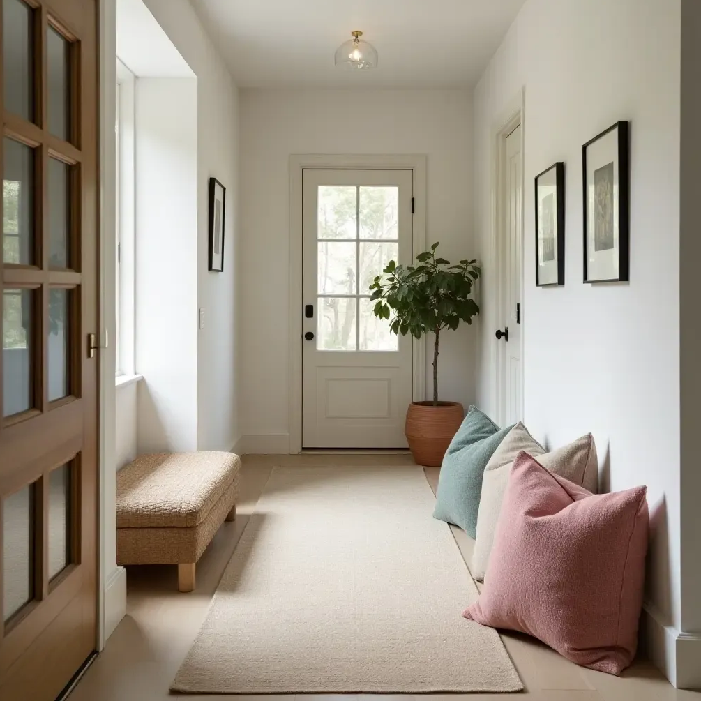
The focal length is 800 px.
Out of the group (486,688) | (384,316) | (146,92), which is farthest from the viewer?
(384,316)

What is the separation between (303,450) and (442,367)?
1.16 m

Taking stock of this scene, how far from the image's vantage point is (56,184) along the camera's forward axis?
215 cm

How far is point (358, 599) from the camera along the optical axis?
2847mm

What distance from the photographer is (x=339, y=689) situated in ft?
7.10

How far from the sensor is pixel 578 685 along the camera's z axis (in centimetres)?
220

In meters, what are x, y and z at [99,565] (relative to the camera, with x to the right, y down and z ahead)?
(-0.76, 0.65, 2.44)

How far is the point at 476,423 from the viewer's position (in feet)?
12.7

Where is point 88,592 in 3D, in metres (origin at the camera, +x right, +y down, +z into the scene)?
(-0.77, 0.71, 2.35)

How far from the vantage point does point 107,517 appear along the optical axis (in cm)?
255

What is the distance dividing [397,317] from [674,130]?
125 inches

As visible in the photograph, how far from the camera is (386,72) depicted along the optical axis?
16.9 ft

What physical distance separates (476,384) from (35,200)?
13.2 ft

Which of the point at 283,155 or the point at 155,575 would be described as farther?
the point at 283,155

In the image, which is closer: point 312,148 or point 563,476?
point 563,476

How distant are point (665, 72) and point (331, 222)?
11.8 ft

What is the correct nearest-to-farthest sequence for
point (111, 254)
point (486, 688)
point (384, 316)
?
point (486, 688) < point (111, 254) < point (384, 316)

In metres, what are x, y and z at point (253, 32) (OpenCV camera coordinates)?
(-0.53, -1.75, 4.41)

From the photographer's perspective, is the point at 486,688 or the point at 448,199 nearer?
the point at 486,688

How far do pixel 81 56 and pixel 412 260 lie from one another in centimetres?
362

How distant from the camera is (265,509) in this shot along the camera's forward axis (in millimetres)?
4120

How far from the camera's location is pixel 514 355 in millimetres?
4462

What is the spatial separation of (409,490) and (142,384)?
5.26 ft
